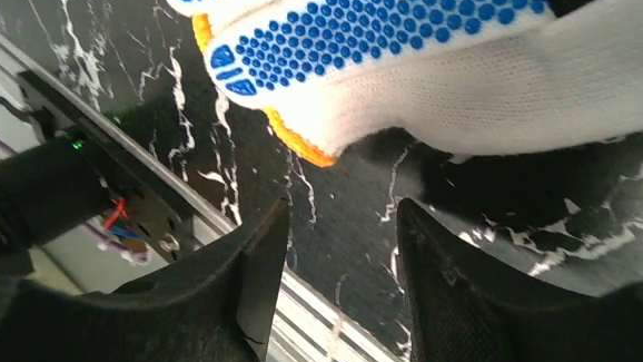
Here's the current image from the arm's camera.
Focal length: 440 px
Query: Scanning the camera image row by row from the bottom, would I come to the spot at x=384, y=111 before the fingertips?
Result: No.
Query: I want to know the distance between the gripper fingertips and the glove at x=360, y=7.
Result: 6.8 cm.
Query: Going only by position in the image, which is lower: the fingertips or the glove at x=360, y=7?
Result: The fingertips.
